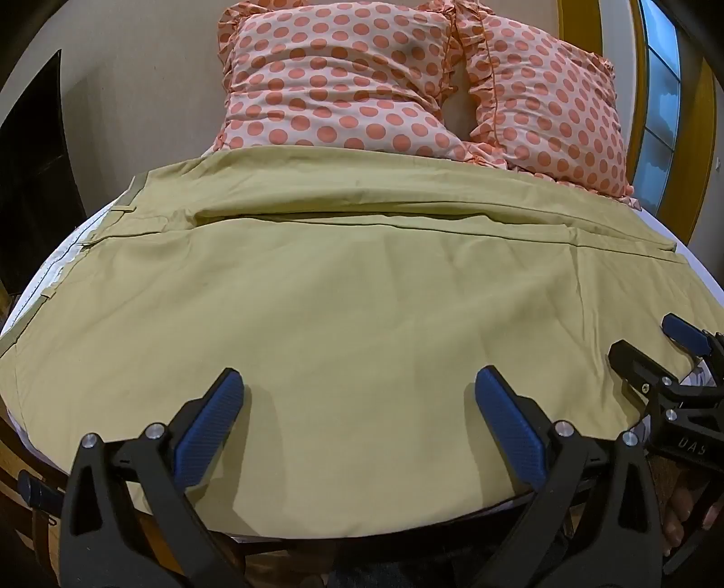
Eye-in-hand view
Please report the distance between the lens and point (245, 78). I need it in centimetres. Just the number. 35.0
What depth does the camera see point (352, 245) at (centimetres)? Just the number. 18.6
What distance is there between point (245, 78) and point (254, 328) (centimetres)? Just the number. 48.2
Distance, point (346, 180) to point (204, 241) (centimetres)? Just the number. 17.8
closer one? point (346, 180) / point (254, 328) point (254, 328)
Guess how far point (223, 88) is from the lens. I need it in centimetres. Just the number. 42.7
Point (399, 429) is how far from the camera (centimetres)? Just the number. 9.6
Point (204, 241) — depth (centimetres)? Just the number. 18.4
